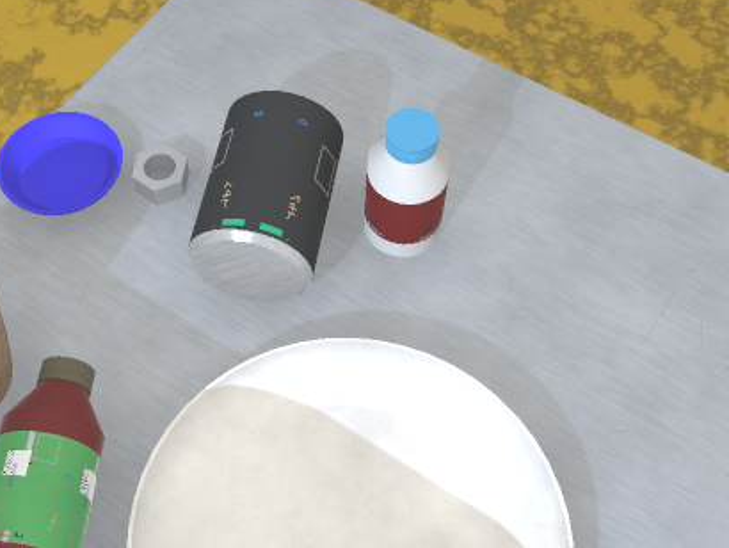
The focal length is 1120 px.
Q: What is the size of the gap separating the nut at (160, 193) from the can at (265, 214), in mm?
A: 26
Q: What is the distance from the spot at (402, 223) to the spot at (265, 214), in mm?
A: 88
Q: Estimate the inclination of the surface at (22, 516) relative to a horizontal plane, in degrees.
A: 7
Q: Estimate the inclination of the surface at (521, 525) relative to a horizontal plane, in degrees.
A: 24
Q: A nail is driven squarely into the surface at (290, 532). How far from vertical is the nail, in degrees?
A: 0
